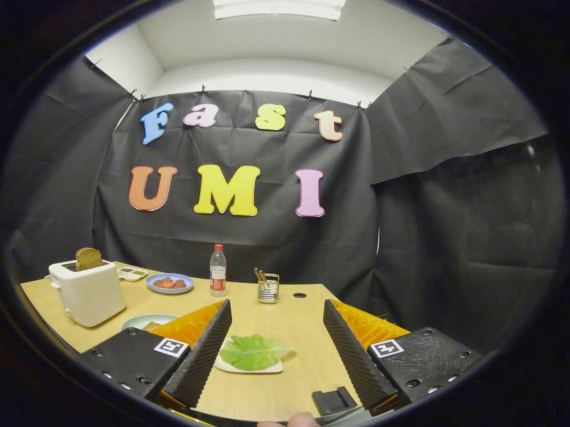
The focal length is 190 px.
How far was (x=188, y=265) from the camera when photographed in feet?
3.02

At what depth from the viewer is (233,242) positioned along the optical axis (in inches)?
38.98

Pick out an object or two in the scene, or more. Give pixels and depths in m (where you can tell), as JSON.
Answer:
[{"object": "wooden table", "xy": [292, 320], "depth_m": 0.489}, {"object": "brown bread slice", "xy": [88, 258]}, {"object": "small white tray", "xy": [270, 369]}, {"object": "white toaster", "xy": [87, 292]}, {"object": "pale plate", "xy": [138, 322]}]

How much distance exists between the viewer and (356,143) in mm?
1114

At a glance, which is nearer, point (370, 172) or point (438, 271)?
point (438, 271)

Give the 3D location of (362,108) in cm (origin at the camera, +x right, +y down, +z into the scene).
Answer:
(57.9, -90.6, 113.9)

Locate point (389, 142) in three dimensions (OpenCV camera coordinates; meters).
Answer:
(0.594, -0.466, 0.897)

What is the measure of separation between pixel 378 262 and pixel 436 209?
52.4 centimetres

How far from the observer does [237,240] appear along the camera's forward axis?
99.6cm

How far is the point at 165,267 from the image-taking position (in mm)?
882

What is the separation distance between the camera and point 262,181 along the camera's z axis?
105.7 cm

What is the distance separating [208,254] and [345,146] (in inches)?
42.92

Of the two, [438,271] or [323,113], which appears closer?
[438,271]

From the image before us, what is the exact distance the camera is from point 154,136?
93.4 cm

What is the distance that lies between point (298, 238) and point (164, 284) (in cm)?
74.1

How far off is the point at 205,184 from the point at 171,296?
70.0 cm

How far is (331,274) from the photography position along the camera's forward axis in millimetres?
1035

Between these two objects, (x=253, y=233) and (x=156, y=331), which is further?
(x=253, y=233)
